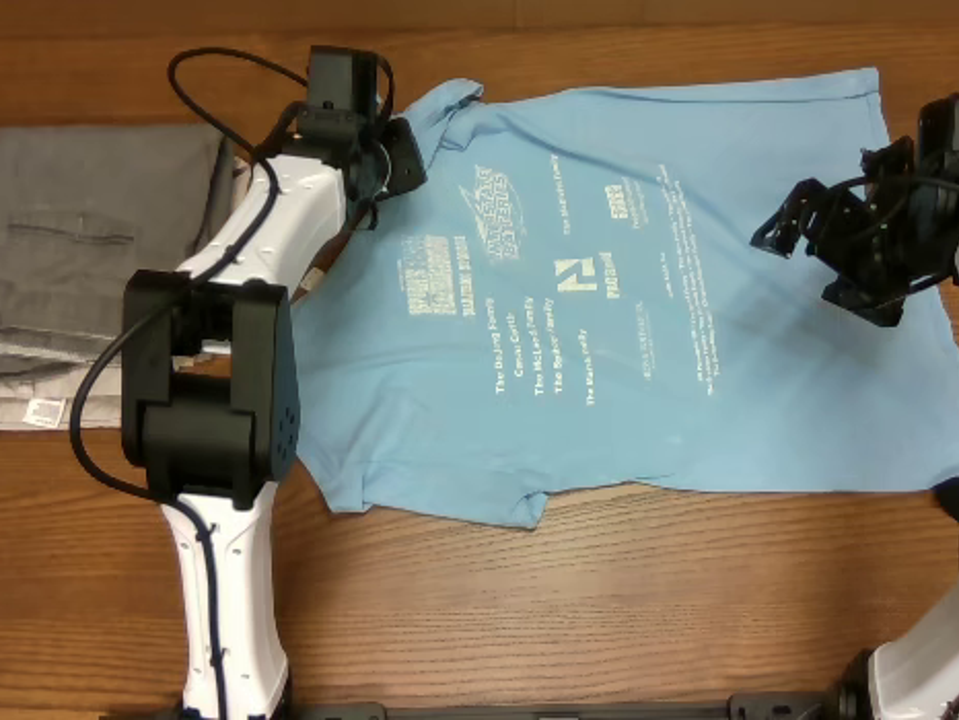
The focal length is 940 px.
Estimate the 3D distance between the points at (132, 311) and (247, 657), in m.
0.254
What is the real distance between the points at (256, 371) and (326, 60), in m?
0.326
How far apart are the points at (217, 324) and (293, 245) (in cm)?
7.8
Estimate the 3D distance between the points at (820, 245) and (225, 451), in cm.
49.2
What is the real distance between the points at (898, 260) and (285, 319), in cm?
46.9
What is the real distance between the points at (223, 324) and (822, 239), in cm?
47.6
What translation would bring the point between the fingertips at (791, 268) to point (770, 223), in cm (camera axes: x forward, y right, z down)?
-4.3, -3.1, -3.6
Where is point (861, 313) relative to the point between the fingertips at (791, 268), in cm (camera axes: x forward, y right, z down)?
-3.8, 5.1, 4.4
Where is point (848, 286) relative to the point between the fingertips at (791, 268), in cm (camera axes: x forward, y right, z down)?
-8.5, 2.3, 2.3
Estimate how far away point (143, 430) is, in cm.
55.8
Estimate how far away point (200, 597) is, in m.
0.615
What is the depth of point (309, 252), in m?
0.664
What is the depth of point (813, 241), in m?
0.771
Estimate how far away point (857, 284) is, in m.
0.779
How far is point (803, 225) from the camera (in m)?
0.786
